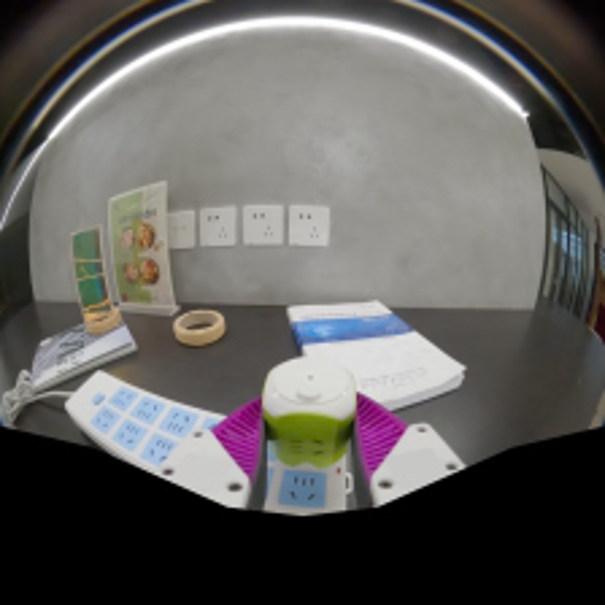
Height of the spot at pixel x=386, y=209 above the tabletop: 23.9 centimetres.
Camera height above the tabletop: 21.5 centimetres.
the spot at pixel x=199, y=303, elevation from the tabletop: 0.0 centimetres.
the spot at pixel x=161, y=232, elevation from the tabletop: 18.9 centimetres.
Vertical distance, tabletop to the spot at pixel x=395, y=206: 24.8 centimetres.
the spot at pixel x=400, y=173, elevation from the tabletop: 33.2 centimetres.
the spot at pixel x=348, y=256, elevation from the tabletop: 12.3 centimetres.
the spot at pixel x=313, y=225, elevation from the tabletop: 18.9 centimetres.
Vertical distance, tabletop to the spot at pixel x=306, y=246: 14.1 centimetres.
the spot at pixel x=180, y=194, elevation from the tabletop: 27.3 centimetres.
